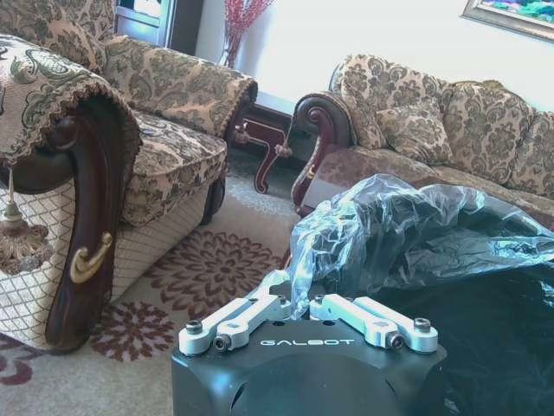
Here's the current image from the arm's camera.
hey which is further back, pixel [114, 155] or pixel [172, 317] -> Pixel [172, 317].
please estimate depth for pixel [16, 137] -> ~43.9 cm.
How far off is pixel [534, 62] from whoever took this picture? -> ~223.2 cm.
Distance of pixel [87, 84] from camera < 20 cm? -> No.
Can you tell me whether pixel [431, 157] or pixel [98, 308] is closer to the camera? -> Pixel [98, 308].
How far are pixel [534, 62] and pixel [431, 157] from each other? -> ~105.4 cm.
